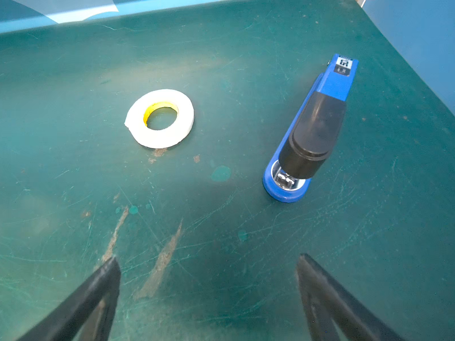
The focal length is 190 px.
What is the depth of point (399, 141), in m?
0.179
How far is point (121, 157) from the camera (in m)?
0.199
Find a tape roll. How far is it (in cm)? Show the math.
Location: (165, 97)
Edges: (134, 137), (189, 99)
Apparent span = sqrt((189 - 134)^2 + (137 - 99)^2) = 67 px
True span ≈ 7.1 cm
Depth = focal length * true span / apparent span = 190 * 7.1 / 67 = 20.1 cm
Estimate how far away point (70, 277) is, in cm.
15.1
